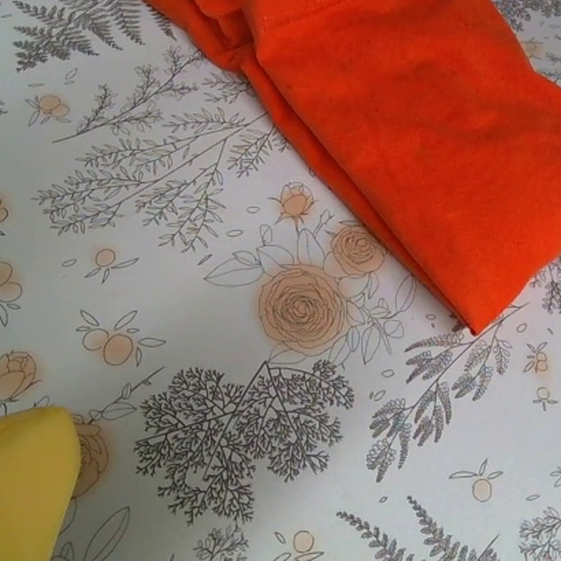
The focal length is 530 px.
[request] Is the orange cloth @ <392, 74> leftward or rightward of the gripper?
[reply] right
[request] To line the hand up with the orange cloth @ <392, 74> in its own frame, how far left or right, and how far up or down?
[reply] right: 3.0 cm / up: 2.3 cm
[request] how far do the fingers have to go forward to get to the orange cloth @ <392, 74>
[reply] 23.0 cm
